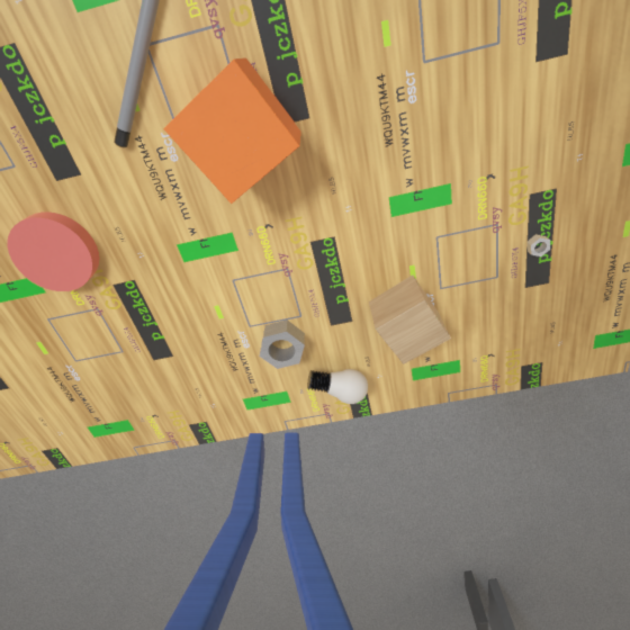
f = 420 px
Roughly how far is the point at (448, 294) from the nut at pixel (279, 353) in the actual scene in inches? Return JSON.
Answer: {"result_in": 5.5}
Say whether the pen at pixel (135, 71) is located less than 4 inches from the camera that shot this. Return JSON.
Answer: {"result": false}
Given the point at (563, 322) and the cube at pixel (235, 129), return the one closer to the camera. Return JSON.
Answer: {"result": "cube at pixel (235, 129)"}
